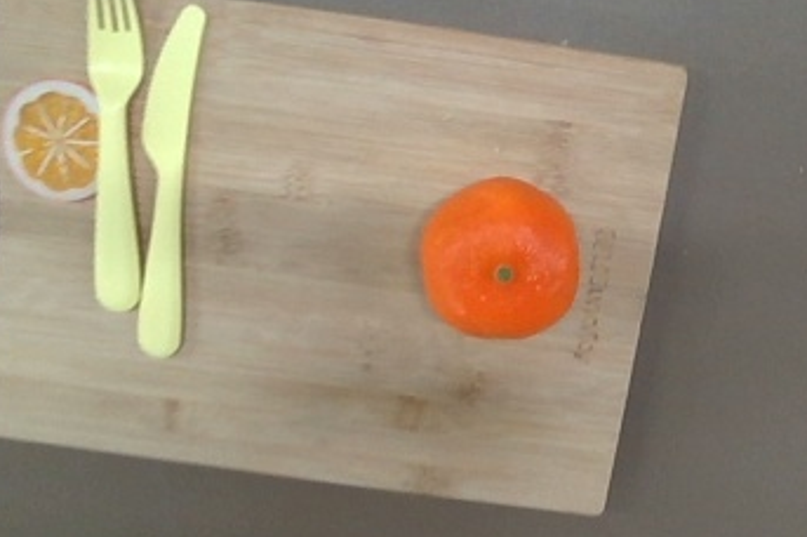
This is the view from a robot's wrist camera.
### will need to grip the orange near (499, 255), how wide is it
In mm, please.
69 mm

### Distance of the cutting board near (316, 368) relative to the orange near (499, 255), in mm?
131 mm

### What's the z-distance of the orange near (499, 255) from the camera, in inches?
15.4 in

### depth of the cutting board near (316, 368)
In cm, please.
46.6 cm

